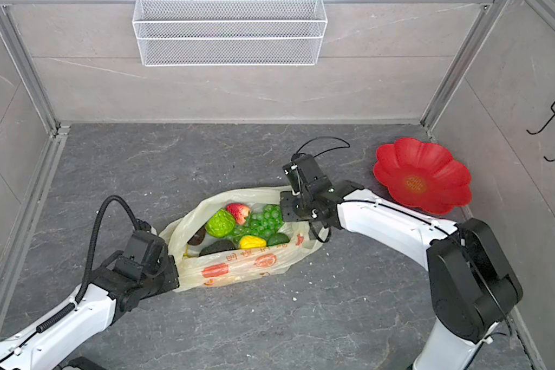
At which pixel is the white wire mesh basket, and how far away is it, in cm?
(171, 34), 90.2 cm
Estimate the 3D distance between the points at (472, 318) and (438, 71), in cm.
85.0
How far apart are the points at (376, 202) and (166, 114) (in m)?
0.781
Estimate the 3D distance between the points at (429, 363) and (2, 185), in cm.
100.8
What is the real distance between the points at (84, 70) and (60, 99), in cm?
15.3
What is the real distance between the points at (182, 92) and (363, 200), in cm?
70.3
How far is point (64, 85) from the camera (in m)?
1.162
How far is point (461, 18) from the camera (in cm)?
100.2
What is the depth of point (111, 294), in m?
0.592
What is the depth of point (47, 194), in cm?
106.9
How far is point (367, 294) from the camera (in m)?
0.892
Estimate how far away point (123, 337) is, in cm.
83.5
